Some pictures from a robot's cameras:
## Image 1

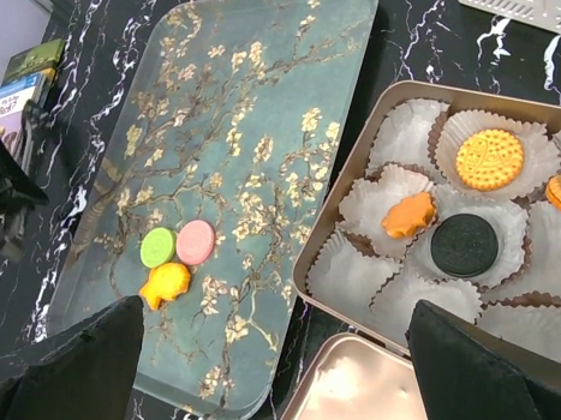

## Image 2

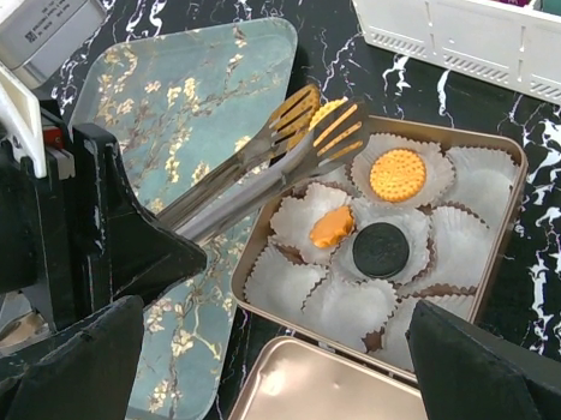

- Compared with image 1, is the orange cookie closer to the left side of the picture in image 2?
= yes
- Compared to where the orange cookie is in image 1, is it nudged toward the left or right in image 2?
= left
